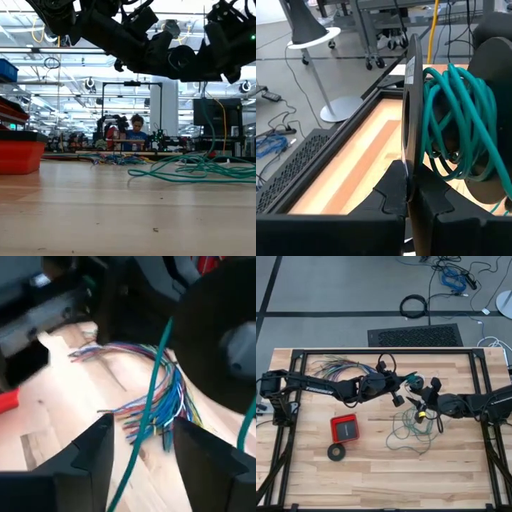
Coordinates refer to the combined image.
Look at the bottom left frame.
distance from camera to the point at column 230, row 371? 9.2 cm
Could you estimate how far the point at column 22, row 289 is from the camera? 7.8 cm
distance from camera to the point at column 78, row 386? 39.5 cm
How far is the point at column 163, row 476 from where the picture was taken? 27.6 cm
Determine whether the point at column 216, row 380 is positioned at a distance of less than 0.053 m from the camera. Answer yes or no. No
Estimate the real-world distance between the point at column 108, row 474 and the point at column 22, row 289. 7.4 cm
